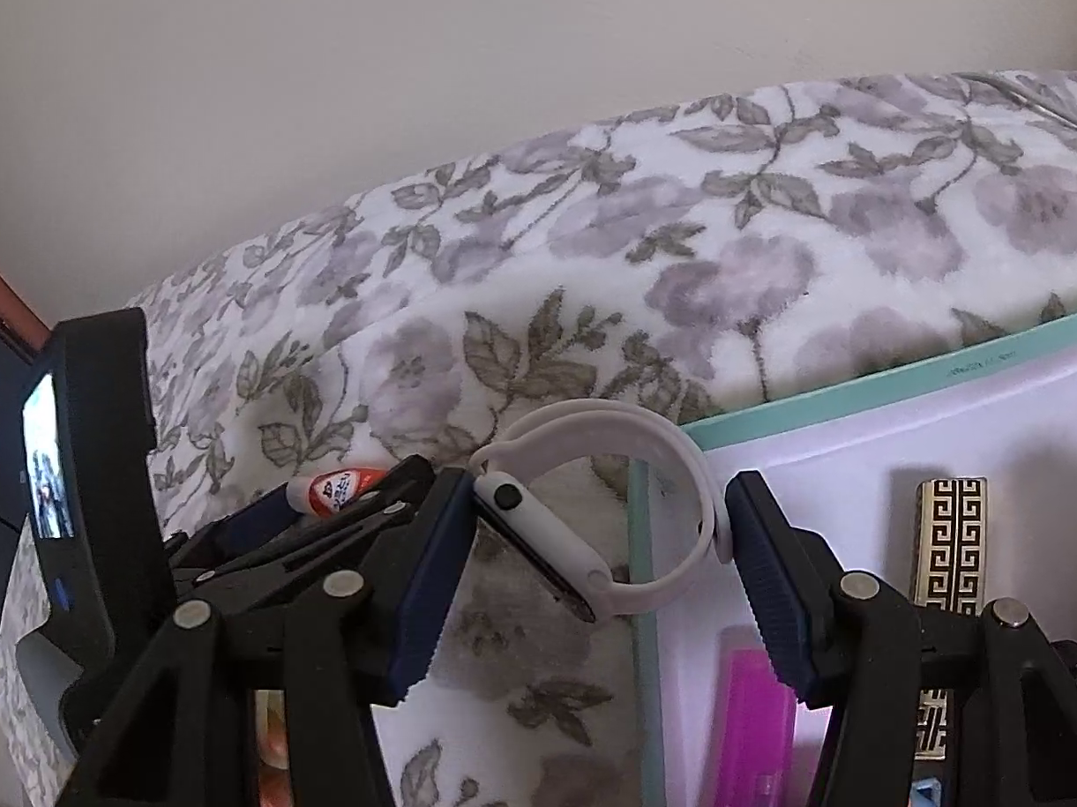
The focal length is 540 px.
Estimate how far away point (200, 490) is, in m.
0.267
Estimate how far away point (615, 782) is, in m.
0.121
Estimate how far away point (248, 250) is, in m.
0.451
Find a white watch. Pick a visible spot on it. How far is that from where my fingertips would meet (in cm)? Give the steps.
Where the fingertips would meet: pixel (599, 485), depth: about 12.9 cm
White watch: pixel (577, 429), depth: about 12.8 cm
Forward = object depth - fingertip depth = 12.8 - 12.9 = -0.1 cm
Right of the fingertips: about -0.5 cm
Down from the fingertips: about -1.4 cm
Distance = sqrt(forward^2 + right^2 + down^2) = sqrt((-0.1)^2 + (-0.5)^2 + (-1.4)^2) = 1.5 cm
